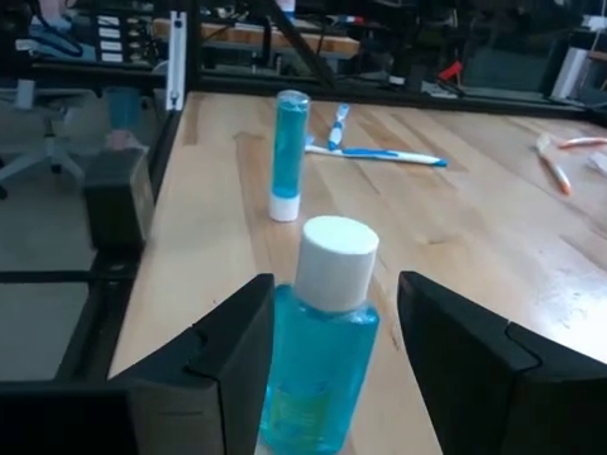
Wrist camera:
Point <409, 76> is how far from the camera? Reply in plain English.
Answer:
Close to 0.674 m.
Point <549, 309> is how far from the camera? Reply in plain English.
Answer:
Close to 0.250 m.
Point <382, 194> is how far from the camera? Reply in plain English.
Answer:
Close to 0.366 m.
Point <34, 377> is how far from the camera? Reply in plain English.
Answer:
Close to 1.063 m.
Point <410, 178> is how far from the camera? Reply in plain English.
Answer:
Close to 0.408 m.
